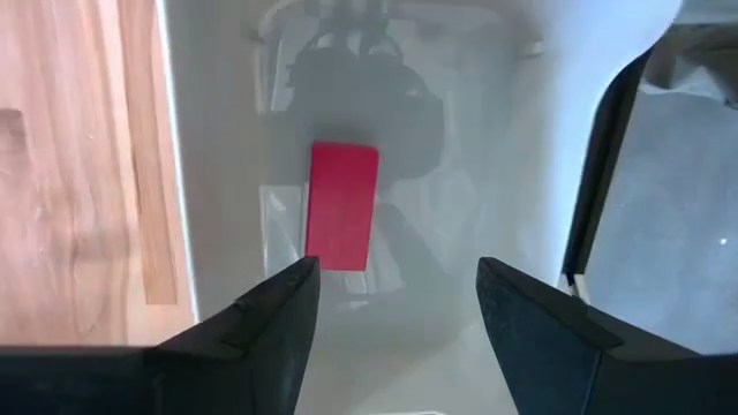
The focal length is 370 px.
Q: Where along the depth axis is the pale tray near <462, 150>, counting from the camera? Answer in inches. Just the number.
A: 7.5
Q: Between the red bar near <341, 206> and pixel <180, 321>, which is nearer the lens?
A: red bar near <341, 206>
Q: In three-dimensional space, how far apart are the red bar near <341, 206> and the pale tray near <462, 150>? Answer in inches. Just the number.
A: 2.7
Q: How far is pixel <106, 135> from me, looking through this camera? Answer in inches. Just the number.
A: 6.8
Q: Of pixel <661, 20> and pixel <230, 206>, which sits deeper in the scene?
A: pixel <230, 206>
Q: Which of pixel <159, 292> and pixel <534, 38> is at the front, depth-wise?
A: pixel <534, 38>
